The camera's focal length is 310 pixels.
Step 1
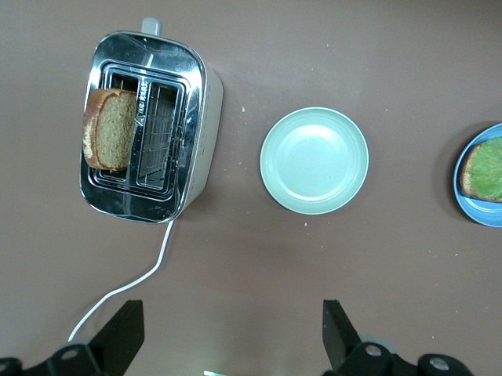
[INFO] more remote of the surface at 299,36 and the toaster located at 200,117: the surface at 299,36
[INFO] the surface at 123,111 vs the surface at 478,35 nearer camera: the surface at 123,111
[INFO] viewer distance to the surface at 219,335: 666 mm
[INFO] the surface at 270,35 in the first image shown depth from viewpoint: 538 mm
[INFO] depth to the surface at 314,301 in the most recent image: 642 mm
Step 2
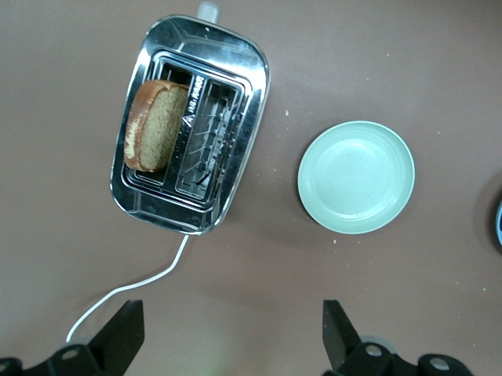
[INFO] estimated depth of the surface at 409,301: 600 mm
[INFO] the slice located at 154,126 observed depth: 332 mm
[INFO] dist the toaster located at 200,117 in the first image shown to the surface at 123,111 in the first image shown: 100 mm
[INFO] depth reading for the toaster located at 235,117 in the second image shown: 347 mm
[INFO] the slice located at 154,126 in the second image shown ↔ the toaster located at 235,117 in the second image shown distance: 90 mm
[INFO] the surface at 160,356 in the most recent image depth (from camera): 653 mm
